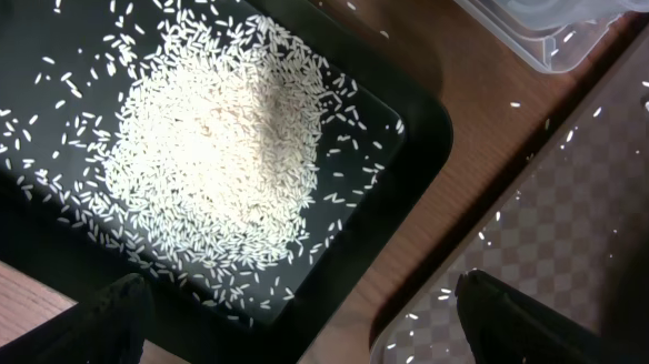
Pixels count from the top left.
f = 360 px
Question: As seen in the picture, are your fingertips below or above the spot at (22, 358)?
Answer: above

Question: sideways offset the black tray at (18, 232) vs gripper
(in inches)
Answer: left 6

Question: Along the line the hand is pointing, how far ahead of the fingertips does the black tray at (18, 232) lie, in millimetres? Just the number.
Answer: 86

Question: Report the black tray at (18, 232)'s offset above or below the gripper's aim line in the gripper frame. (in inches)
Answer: down 2

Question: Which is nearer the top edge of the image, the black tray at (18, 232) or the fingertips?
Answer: the black tray at (18, 232)

